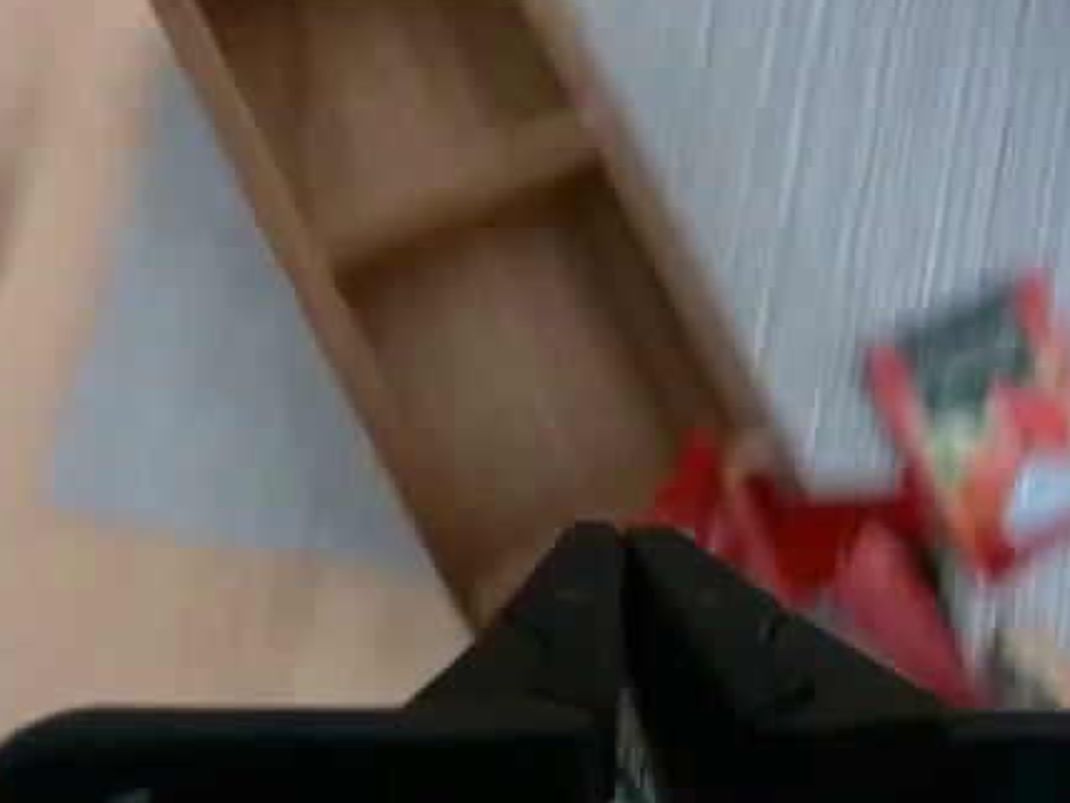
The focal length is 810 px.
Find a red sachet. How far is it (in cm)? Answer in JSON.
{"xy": [1021, 459], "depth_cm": 23.1}
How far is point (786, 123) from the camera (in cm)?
23.2
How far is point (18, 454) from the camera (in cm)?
19.1
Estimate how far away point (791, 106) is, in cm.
23.3
